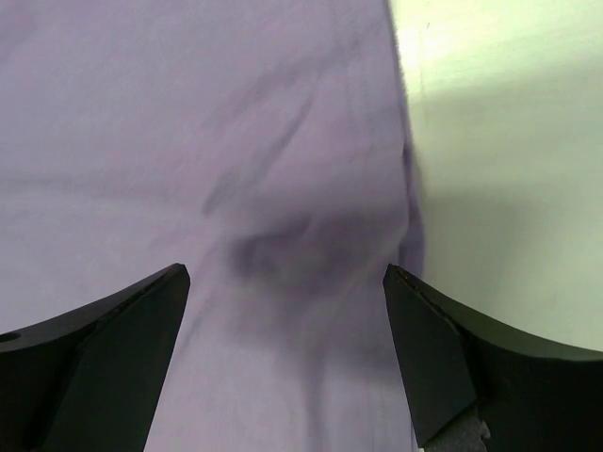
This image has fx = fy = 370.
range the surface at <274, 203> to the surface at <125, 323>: 92 millimeters.
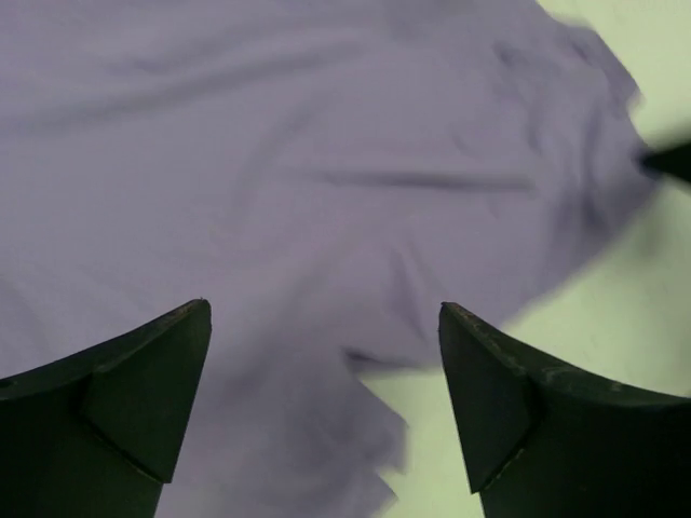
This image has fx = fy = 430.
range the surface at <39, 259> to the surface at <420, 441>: 314 millimeters.
